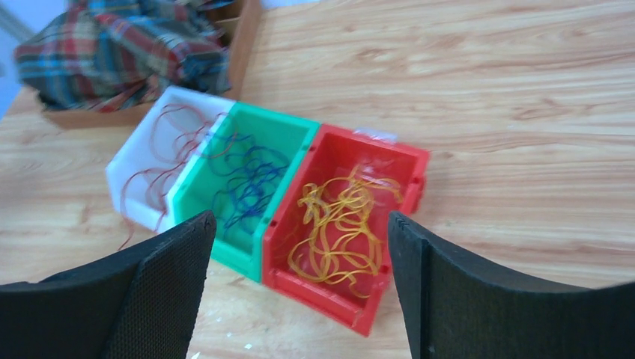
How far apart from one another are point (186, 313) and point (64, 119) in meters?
0.601

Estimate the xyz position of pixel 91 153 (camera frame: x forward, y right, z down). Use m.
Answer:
(0.540, -0.377, -0.040)

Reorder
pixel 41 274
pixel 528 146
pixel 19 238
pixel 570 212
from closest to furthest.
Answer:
1. pixel 570 212
2. pixel 528 146
3. pixel 41 274
4. pixel 19 238

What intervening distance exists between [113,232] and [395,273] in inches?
17.89

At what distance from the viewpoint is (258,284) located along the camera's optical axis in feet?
1.215

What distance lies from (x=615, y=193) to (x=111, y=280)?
0.437 m

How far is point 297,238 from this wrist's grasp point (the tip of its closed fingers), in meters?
0.218

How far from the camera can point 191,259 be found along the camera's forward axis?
0.119 metres

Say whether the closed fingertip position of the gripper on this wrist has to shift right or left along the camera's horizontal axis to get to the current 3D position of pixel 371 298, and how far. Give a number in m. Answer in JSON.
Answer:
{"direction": "right", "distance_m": 0.055}

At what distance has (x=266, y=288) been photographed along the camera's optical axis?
1.203ft

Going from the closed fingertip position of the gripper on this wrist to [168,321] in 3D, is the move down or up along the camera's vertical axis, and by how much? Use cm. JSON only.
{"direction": "down", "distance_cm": 2.6}

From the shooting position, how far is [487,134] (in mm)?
389

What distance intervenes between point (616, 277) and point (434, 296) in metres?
0.323

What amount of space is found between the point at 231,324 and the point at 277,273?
9.6 centimetres

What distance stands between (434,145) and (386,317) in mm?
211

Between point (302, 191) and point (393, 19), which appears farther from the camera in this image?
point (393, 19)

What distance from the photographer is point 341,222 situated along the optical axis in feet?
1.199

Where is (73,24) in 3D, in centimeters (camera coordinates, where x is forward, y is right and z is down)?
(42.4, -32.0, -20.4)

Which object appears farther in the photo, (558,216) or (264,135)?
(264,135)

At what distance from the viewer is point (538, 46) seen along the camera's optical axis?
1.408ft

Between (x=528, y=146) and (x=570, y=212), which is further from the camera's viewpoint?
(x=528, y=146)

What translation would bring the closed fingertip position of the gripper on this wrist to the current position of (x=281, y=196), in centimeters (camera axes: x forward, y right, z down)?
(17.7, -2.8, -0.1)

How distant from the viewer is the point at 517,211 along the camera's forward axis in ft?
1.120

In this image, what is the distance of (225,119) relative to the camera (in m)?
0.393

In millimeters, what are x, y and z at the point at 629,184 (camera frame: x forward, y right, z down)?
(328, 324, 7)

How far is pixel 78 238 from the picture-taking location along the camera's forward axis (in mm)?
464

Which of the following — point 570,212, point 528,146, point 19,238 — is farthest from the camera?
point 19,238
